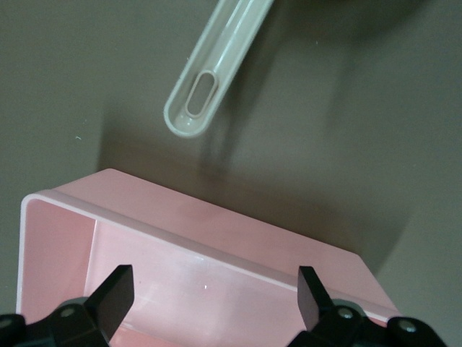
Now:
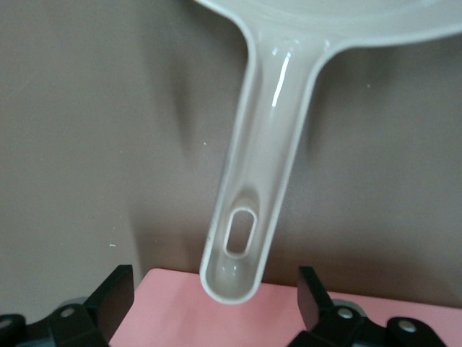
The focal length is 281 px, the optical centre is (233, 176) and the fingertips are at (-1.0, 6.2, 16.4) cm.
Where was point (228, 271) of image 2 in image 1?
[185, 120]
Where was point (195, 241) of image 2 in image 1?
[154, 148]
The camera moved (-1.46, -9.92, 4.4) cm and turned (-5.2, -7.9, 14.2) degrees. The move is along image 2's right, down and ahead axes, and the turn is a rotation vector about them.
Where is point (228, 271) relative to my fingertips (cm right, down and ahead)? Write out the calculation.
Match in image 1: (185, 120)
Lens distortion: small
With the camera's turn undone = (185, 120) rotated by (5.2, 7.9, -14.2) degrees = (208, 103)
Disparity in y = 103 - 271 = -168 px
Pixels from centre = 103 - 176 = -73 px
Depth = (focal length * move down - pixels from centre * move ahead) / disparity = (281 * (-9.92) - (-73) * 4.4) / (-168) = (-2787.52 - (-321.2)) / (-168) = -2466.32 / (-168) = 14.7 cm
Right of the camera = (x - centre x) * depth / focal length = (228 - 233) * 14.7 / 281 = -0.3 cm
Down from the camera = (y - centre y) * depth / focal length = (271 - 176) * 14.7 / 281 = 5.0 cm
Offset = (right, down, depth) - fingertips = (-0.3, 5.0, 14.7) - (-1.0, 6.2, 16.4) = (0.7, -1.2, -1.7) cm
Would the fingertips close on that exact spot? maybe
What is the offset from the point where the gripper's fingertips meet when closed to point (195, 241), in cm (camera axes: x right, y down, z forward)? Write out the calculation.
Match in image 1: (154, 148)
Lens distortion: small
With the camera's turn undone = (154, 148) rotated by (5.2, 7.9, -14.2) degrees = (186, 139)
Disparity in y = 139 - 241 = -102 px
Pixels from centre = 139 - 176 = -37 px
Depth = (focal length * move down - pixels from centre * move ahead) / disparity = (281 * (-9.92) - (-37) * 4.4) / (-102) = (-2787.52 - (-162.8)) / (-102) = -2624.72 / (-102) = 25.7 cm
Right of the camera = (x - centre x) * depth / focal length = (195 - 233) * 25.7 / 281 = -3.5 cm
Down from the camera = (y - centre y) * depth / focal length = (241 - 176) * 25.7 / 281 = 5.9 cm
Offset = (right, down, depth) - fingertips = (-3.5, 5.9, 25.7) - (-1.0, 6.2, 16.4) = (-2.5, -0.3, 9.3) cm
Would the fingertips close on that exact spot? no
